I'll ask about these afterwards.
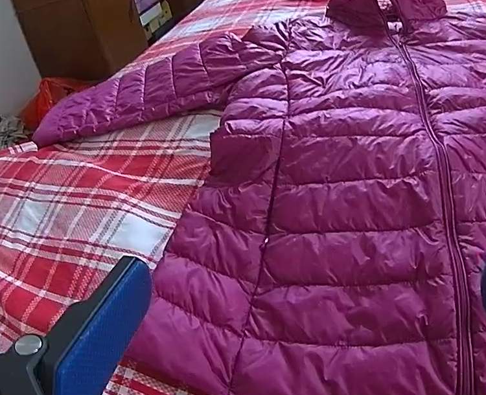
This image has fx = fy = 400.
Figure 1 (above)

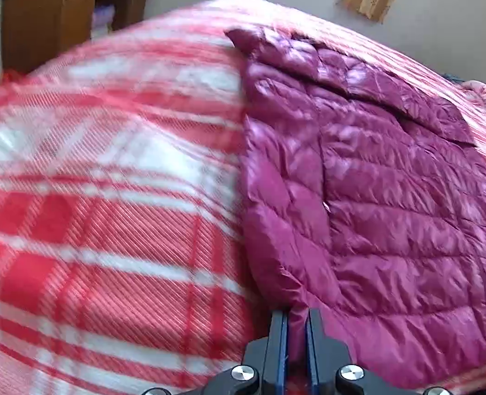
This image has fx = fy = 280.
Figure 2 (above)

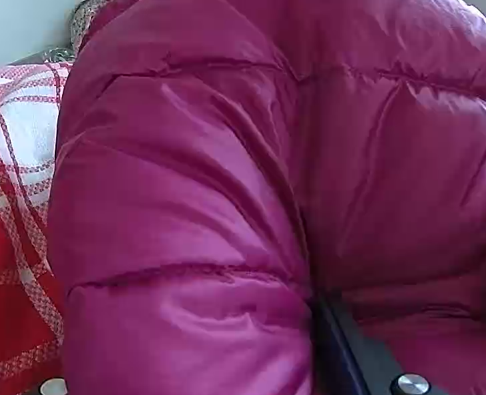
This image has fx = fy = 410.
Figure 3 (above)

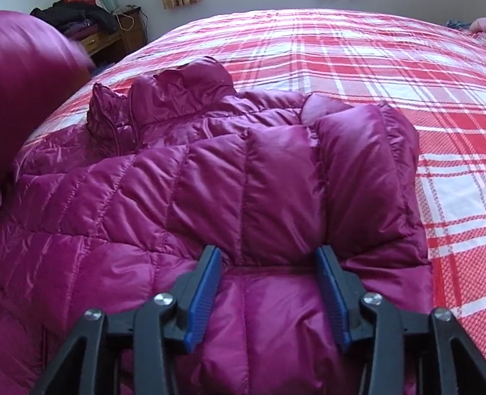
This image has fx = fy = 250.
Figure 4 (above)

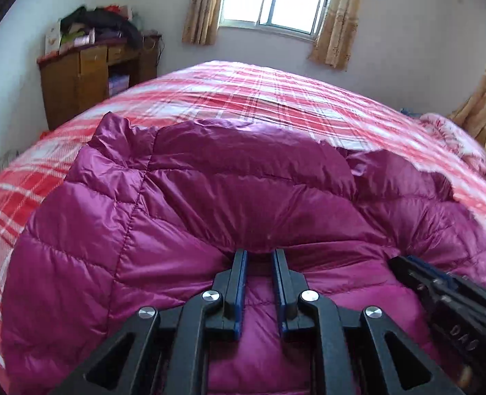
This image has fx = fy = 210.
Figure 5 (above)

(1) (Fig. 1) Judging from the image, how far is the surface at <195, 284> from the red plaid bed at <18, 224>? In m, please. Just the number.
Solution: 0.25
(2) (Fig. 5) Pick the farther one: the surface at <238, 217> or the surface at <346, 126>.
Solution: surface at <346, 126>
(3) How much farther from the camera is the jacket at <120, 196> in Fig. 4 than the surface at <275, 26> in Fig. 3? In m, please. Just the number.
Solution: 0.04
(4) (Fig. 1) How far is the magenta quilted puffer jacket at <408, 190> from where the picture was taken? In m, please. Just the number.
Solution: 0.28
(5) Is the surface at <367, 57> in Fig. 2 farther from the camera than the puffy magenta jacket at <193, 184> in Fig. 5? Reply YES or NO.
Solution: YES
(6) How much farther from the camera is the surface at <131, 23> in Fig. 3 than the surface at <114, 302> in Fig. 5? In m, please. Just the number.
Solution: 0.03
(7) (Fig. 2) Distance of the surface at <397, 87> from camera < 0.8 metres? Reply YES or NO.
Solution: YES
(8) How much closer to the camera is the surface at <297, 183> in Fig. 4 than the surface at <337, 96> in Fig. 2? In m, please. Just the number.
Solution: 0.18
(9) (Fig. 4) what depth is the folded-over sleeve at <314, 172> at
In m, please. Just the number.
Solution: 0.13
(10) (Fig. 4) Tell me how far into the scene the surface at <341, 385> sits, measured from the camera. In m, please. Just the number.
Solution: 0.07
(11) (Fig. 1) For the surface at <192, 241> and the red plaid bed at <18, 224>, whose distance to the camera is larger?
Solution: red plaid bed at <18, 224>
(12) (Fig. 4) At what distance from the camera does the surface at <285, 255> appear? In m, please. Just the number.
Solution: 0.12
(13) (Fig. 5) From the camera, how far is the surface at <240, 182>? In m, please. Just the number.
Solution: 0.13
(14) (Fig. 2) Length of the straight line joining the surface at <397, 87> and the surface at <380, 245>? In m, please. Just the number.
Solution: 0.31
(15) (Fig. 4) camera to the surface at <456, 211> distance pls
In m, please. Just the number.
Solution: 0.12
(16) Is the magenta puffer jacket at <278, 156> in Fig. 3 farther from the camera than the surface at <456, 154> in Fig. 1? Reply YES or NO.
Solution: NO
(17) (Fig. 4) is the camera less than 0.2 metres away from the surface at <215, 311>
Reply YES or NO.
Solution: YES
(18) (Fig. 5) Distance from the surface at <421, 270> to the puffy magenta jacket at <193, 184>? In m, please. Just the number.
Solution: 0.17
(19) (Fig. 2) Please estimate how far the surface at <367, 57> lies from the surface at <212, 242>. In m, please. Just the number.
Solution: 0.84
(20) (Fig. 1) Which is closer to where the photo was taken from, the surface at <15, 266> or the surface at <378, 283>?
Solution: surface at <378, 283>
